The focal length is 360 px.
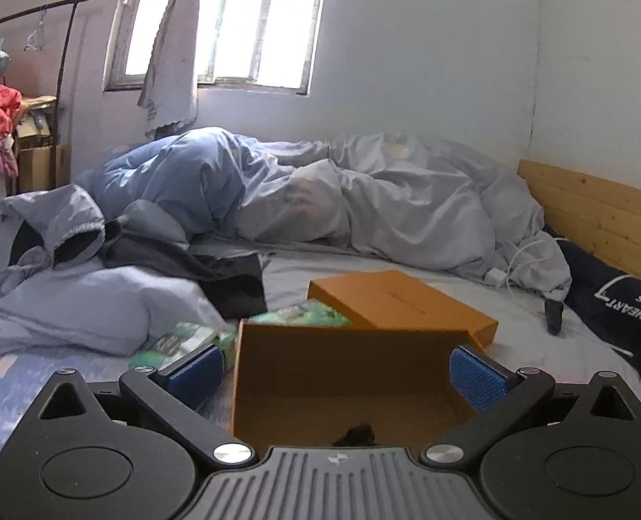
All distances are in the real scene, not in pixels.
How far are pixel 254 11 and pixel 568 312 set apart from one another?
149.9 cm

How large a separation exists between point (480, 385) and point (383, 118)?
1.332 meters

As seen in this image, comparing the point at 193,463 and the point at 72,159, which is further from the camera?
the point at 72,159

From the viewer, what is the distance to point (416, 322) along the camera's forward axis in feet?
1.788

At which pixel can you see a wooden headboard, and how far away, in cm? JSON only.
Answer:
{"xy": [619, 220], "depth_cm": 84.0}

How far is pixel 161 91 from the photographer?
41.94 inches

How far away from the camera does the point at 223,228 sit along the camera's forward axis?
0.892m

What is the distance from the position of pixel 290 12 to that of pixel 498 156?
1059 mm

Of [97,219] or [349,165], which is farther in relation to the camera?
[349,165]

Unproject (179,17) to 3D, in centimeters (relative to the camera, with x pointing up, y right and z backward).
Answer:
(86.7, -51.9, -99.7)

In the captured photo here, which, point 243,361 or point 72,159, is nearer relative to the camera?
point 243,361

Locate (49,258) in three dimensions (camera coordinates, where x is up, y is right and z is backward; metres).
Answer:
(0.005, -0.436, -0.455)

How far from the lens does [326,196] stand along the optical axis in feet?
3.030

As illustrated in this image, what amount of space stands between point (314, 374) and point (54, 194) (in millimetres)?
520

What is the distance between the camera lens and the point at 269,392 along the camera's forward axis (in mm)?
389

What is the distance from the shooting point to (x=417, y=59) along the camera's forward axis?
121.5 centimetres

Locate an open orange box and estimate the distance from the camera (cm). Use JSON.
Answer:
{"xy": [350, 368], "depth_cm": 38.7}

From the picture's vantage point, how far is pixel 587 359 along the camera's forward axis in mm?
531

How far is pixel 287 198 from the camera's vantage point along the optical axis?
890mm
